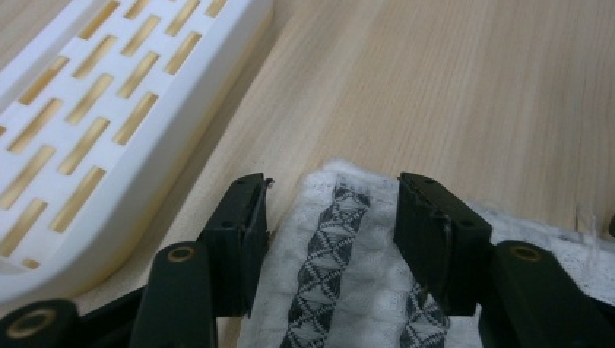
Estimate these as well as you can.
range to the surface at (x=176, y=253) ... 66mm
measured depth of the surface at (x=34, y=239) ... 89mm
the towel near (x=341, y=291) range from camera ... 98mm
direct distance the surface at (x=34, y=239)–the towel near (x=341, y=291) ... 90mm
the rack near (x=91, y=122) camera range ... 106mm
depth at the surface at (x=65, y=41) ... 116mm
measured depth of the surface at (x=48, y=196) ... 96mm
